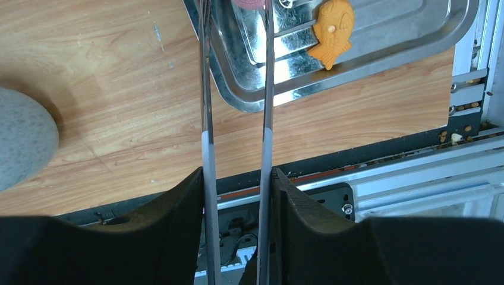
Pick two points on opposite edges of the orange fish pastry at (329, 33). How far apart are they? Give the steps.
Real span ≈ 3.3 cm
Endpoints: (314, 30), (349, 37)
Span in pixels = √((349 - 314)² + (37 - 30)²) = 36 px
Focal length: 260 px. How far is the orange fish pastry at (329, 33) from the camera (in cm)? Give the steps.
Distance from the camera = focal length · real span / span in pixels = 260 · 3.3 / 36 = 23.8 cm
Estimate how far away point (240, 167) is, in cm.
31.8
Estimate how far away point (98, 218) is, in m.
0.355
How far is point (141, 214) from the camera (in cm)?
8.1
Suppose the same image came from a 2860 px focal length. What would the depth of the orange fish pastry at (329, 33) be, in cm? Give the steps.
Distance from the camera = focal length · real span / span in pixels = 2860 · 3.3 / 36 = 262.2 cm
